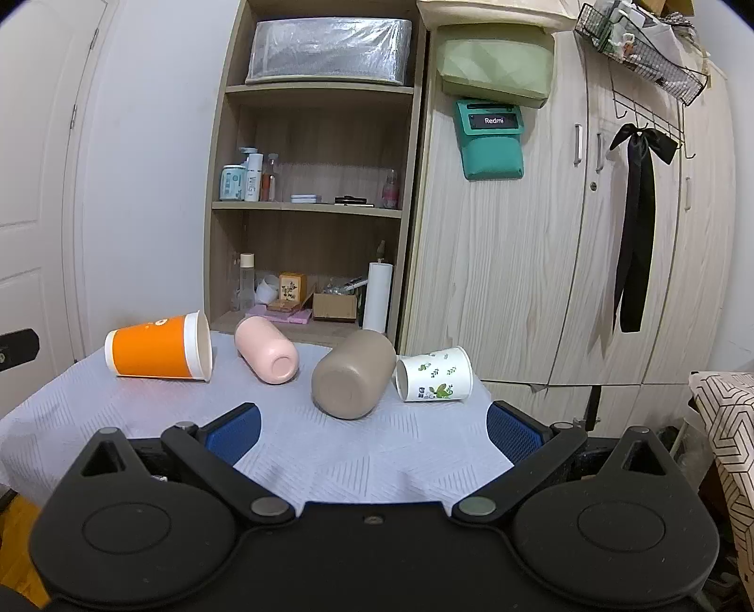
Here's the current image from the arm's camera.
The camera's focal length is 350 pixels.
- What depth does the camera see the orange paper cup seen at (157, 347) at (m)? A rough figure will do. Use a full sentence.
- Along the camera's viewing axis, the orange paper cup seen at (157, 347) is 0.36 meters out.
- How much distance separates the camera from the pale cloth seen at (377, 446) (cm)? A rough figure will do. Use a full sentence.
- The pale cloth seen at (377, 446) is at a depth of 33 centimeters.
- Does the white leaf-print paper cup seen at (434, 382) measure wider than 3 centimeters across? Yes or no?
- Yes
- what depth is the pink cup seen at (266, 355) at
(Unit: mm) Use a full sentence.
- The z-distance from the camera to the pink cup seen at (266, 355) is 405 millimeters.
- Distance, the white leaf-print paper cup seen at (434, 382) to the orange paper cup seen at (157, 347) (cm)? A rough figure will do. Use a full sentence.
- A straight line from the white leaf-print paper cup seen at (434, 382) to the orange paper cup seen at (157, 347) would be 33 centimeters long.
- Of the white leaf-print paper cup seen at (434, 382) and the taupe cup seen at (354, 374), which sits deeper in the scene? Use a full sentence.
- Comparing the taupe cup seen at (354, 374) and the white leaf-print paper cup seen at (434, 382), the more distant object is the white leaf-print paper cup.
